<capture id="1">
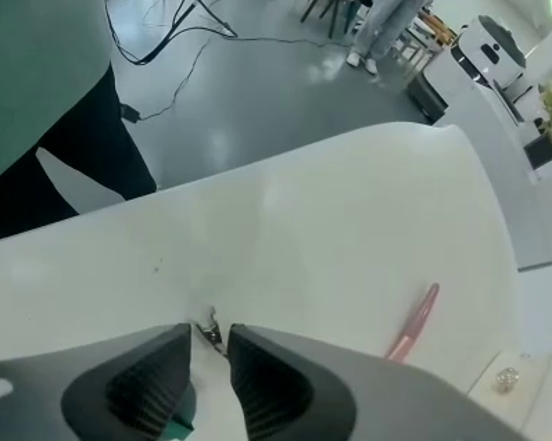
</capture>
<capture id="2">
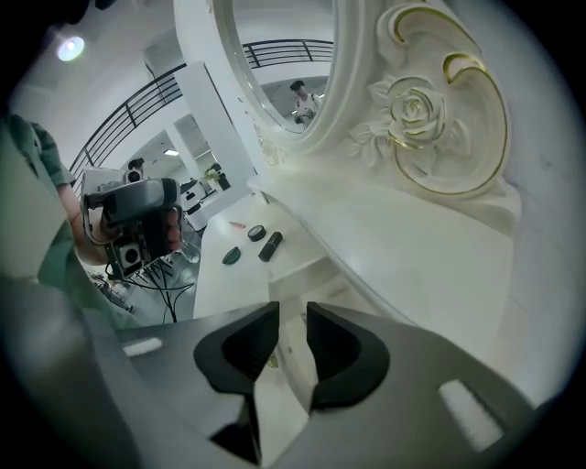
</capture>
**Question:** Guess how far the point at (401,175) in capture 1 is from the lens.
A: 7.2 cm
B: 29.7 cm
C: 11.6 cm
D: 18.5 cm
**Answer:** D

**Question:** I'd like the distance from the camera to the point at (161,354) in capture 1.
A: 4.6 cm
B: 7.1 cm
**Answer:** B

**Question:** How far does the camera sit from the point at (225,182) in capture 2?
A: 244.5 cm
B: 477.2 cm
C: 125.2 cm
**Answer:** C

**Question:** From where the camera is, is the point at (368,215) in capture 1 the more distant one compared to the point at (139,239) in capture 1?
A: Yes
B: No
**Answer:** A

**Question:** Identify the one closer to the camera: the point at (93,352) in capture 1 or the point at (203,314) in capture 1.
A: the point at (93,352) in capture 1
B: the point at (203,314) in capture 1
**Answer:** A

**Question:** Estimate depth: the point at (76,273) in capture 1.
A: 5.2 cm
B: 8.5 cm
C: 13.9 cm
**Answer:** B

